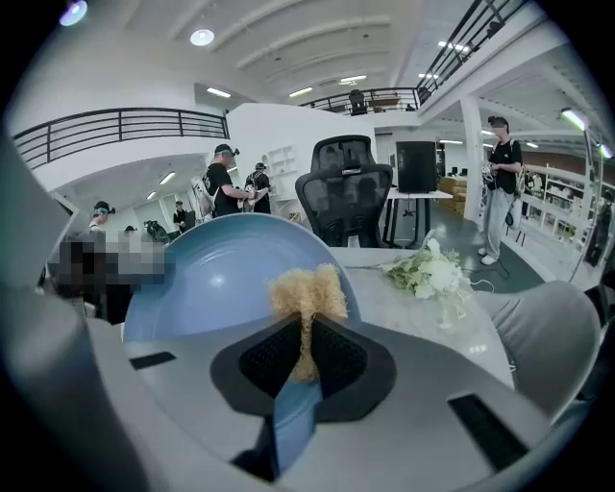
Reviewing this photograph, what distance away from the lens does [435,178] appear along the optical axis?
3.236 ft

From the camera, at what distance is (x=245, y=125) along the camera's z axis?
3101 millimetres

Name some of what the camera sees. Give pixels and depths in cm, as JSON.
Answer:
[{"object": "sponge", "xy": [307, 293], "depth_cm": 11.0}]

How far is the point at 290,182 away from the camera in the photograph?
11.430 feet

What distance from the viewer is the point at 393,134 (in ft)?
11.551

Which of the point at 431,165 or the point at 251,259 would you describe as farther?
the point at 431,165

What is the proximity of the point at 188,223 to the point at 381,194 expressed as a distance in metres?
2.577

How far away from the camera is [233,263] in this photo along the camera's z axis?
0.164 meters

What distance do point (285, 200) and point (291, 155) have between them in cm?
113.2

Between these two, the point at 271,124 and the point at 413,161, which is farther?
the point at 271,124

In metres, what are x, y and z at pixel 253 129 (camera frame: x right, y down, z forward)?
(-1.453, -2.939, 3.105)

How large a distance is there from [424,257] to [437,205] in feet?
13.762

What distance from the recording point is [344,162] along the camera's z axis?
588 millimetres

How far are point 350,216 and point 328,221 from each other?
0.406 feet

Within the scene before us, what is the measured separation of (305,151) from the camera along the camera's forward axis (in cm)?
309.5

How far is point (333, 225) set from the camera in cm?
79.5

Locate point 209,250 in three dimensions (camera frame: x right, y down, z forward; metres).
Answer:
(-0.127, 0.013, 0.162)

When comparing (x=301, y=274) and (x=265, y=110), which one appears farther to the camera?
(x=265, y=110)
